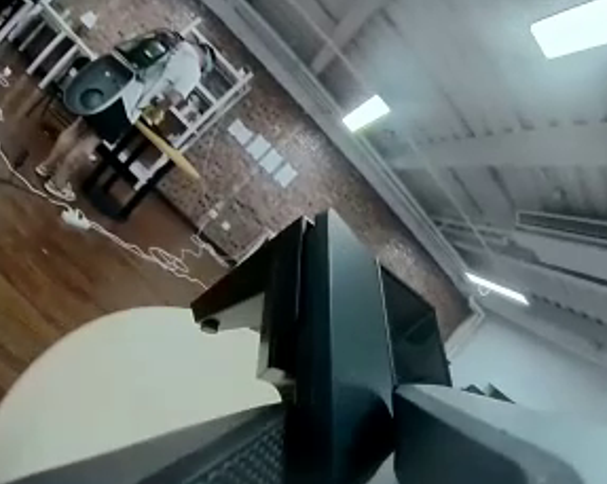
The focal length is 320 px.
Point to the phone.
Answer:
(339,334)

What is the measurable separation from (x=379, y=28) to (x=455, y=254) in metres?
3.535

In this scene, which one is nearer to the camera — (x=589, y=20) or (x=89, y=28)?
(x=589, y=20)

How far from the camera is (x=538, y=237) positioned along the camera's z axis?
2.698 m

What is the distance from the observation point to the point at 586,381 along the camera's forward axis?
3.228m

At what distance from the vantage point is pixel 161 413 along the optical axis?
296 mm

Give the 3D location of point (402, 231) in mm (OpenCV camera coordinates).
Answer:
(1657, -175, 5148)

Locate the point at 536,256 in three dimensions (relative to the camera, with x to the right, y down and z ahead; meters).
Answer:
(2.762, 0.196, 3.231)

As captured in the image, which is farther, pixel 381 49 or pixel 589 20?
pixel 381 49

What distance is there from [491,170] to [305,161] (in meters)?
2.521

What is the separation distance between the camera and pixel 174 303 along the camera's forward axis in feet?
7.283

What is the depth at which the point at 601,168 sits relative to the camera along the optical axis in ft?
5.912

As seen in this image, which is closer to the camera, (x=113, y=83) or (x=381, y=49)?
(x=113, y=83)

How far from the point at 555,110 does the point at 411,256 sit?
365.8 cm

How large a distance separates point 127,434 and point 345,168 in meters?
4.712

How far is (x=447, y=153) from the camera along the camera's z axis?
325.6 cm

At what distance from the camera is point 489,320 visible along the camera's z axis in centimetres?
505.3

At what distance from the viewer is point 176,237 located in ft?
11.162
